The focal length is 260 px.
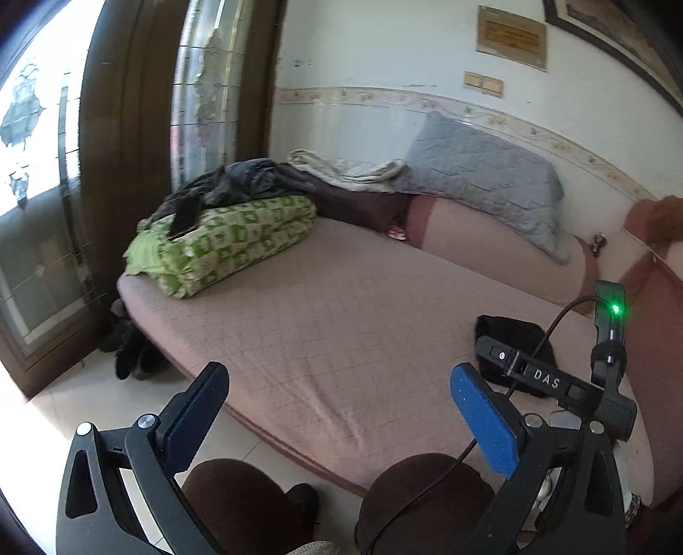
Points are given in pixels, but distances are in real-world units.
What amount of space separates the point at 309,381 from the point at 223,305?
23.3 centimetres

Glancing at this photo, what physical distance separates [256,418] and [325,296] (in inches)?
11.87

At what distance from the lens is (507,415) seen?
0.212 feet

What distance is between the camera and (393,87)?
3.027ft

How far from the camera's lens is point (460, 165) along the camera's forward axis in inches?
29.75

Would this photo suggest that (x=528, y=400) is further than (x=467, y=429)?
Yes

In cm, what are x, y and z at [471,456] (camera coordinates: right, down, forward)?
(17.9, 23.2, 26.5)

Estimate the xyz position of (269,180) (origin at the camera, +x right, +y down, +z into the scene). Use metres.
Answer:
(-0.173, -0.257, 0.594)

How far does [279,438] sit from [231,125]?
4.266 feet

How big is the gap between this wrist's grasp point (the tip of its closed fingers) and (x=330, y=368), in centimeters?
27.1

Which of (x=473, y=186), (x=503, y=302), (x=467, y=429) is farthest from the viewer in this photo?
(x=473, y=186)

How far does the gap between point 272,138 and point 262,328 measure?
4.094 ft

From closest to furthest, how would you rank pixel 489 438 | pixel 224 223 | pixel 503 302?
pixel 489 438, pixel 224 223, pixel 503 302

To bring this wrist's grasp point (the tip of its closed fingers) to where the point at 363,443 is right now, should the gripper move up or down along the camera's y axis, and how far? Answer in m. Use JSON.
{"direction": "down", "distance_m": 0.162}

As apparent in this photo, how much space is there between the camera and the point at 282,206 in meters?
0.637

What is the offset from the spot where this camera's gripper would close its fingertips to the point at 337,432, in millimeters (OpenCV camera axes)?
(-2, 152, 164)

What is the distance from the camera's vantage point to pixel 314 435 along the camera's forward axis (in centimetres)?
28.8

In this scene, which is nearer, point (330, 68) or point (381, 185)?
point (381, 185)

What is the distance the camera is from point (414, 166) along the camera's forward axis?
2.684 feet

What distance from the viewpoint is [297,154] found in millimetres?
895

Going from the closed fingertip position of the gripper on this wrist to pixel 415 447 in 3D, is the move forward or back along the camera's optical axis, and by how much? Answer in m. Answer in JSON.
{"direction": "forward", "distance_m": 0.149}

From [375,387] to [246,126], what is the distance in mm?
1318

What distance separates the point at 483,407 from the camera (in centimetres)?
7.6

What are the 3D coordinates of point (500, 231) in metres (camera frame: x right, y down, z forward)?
(0.540, -0.179, 0.744)

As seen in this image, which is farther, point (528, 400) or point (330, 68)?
point (330, 68)

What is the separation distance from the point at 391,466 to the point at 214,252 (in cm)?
45.5

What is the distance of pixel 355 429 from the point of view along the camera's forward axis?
0.984 ft
